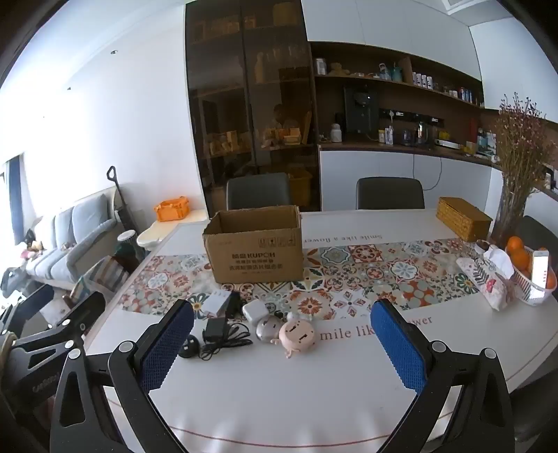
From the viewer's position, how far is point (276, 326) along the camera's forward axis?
39.2 cm

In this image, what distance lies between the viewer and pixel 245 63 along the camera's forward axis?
1036 mm

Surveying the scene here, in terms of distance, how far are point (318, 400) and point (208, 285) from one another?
0.41m

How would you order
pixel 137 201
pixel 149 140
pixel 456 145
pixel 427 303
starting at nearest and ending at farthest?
pixel 427 303 → pixel 456 145 → pixel 149 140 → pixel 137 201

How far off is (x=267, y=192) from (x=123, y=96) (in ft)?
6.34

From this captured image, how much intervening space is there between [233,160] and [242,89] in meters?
0.51

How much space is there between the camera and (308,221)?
2.807 ft

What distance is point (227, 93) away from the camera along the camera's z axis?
3.775ft

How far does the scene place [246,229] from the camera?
62.6 centimetres

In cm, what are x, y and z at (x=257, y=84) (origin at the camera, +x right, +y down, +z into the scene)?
(-15.9, -101.0, 112.8)

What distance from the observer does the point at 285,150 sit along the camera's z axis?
1.39 meters

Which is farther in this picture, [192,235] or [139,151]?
[139,151]

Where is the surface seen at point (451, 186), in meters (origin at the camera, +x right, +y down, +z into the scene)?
(1.219, -0.388, 1.161)

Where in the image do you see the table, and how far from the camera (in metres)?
[314,390], 0.288 metres

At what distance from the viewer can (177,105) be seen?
4.793 ft

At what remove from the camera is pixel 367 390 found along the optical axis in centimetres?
27.0

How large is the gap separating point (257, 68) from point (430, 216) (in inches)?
52.52

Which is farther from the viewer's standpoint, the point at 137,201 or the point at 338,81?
the point at 137,201
